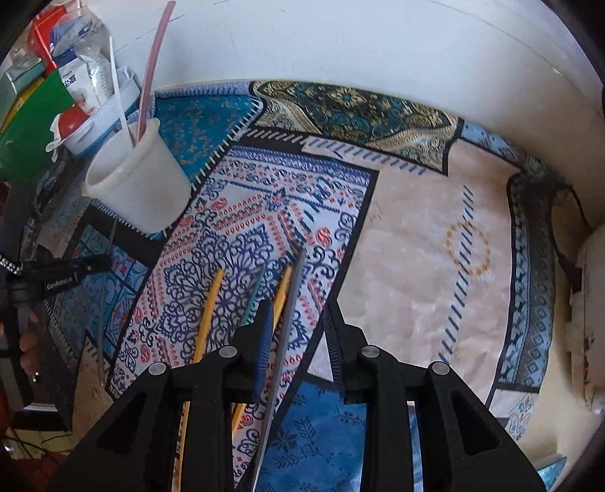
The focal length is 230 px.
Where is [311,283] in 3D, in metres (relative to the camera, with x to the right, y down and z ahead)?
(0.012, 0.026, 0.180)

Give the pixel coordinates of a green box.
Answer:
(30, 117)

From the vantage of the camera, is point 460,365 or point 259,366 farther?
point 460,365

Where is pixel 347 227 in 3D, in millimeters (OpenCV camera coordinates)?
(44, -19, 195)

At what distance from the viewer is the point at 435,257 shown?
0.174m

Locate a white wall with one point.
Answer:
(340, 42)

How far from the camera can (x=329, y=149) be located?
232 mm

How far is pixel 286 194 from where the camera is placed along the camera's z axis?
0.215 metres

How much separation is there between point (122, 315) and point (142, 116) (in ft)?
0.647

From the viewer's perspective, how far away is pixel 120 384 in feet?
0.517

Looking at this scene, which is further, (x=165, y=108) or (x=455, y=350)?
(x=165, y=108)

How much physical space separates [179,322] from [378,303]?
0.166m

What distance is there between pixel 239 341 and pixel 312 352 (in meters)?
0.090

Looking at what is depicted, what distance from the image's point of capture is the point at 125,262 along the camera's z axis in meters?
0.212

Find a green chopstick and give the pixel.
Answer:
(252, 303)

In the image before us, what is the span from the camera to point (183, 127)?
0.969 feet

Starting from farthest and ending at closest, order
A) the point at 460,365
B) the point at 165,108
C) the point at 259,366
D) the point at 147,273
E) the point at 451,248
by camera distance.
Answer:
the point at 165,108 → the point at 147,273 → the point at 451,248 → the point at 460,365 → the point at 259,366

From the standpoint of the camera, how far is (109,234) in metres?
0.234

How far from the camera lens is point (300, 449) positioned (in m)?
0.128

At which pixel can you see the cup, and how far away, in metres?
(140, 186), 0.162 metres
